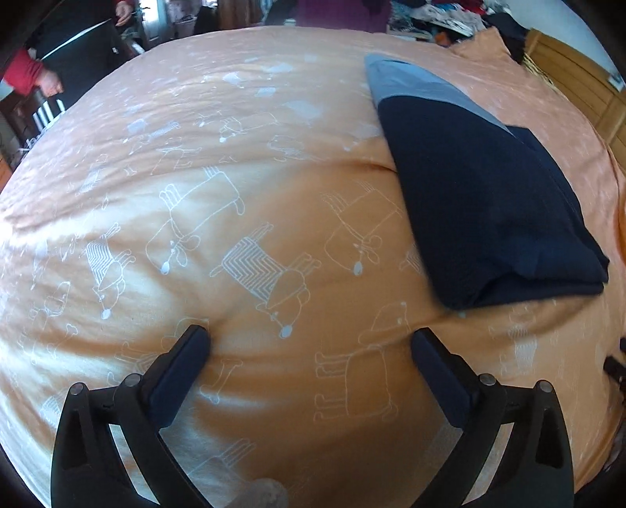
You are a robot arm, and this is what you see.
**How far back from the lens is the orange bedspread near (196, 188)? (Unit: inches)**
5.4

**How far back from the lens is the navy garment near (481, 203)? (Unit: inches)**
4.4

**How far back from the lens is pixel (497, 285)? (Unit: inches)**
3.9

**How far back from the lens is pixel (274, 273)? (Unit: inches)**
4.7

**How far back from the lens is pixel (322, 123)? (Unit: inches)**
7.5

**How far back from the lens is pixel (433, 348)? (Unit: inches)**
3.3

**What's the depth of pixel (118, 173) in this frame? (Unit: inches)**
5.7

